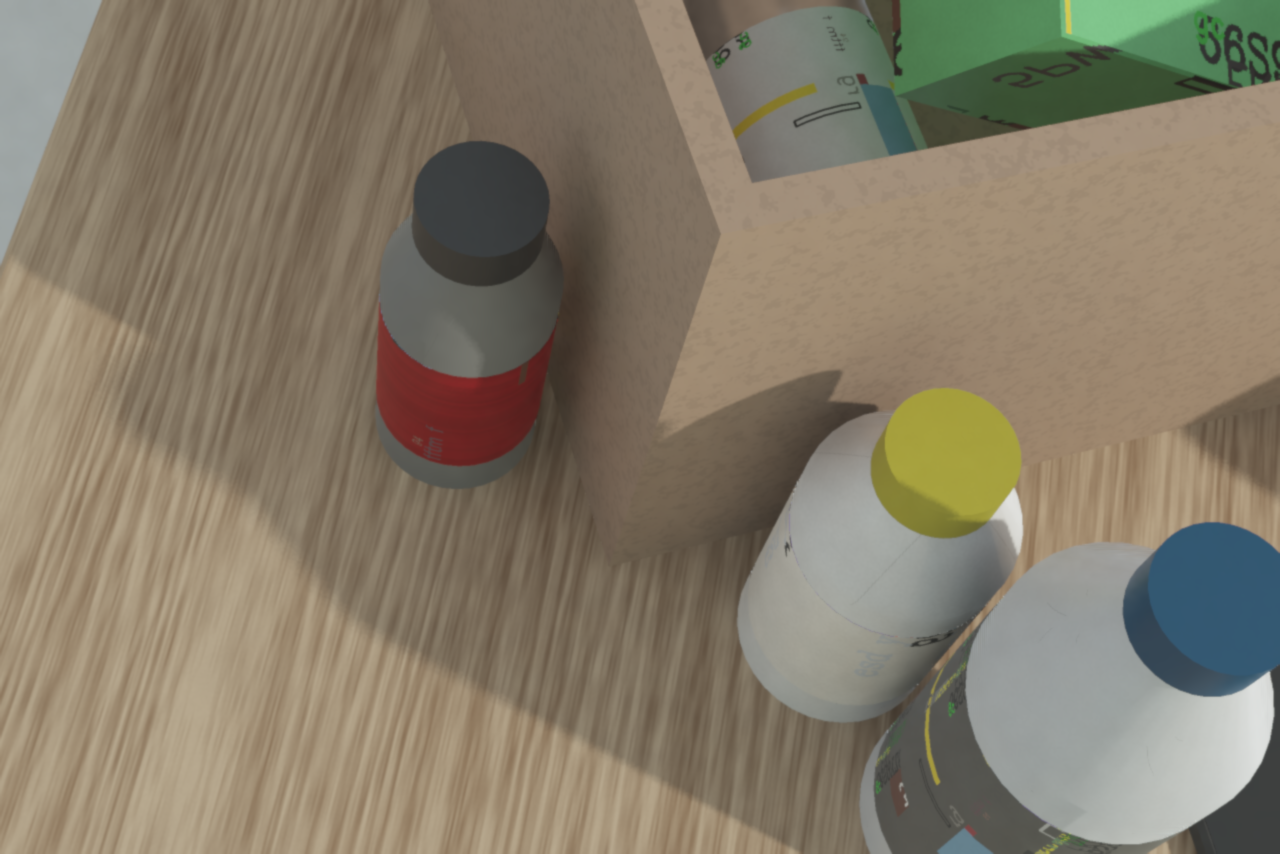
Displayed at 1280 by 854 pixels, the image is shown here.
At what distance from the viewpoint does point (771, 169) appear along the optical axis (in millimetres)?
515

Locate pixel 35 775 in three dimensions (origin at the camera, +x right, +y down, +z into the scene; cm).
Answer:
(-14.6, 8.4, 46.9)

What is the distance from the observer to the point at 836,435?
1.470 ft

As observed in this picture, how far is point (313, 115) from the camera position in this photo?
56.1cm

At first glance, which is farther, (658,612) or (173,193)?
(173,193)

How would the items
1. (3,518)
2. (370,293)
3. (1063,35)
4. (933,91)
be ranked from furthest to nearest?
1. (370,293)
2. (3,518)
3. (933,91)
4. (1063,35)

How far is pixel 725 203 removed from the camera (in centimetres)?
36.4

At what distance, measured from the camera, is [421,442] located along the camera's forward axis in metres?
0.495

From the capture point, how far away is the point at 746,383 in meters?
0.429

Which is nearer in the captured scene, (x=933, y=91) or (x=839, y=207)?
(x=839, y=207)

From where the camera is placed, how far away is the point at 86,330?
1.711 feet

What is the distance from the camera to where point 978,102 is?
46.6 centimetres

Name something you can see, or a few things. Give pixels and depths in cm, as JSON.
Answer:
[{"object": "bottle", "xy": [467, 317], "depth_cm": 44.0}]

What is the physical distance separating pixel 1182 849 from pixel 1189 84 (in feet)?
0.641

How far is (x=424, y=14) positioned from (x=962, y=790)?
0.291m

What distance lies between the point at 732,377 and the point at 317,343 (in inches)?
5.97

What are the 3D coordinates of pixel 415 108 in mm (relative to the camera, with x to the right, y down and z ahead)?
(-66, -93, 566)

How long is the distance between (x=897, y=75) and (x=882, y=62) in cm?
7.2
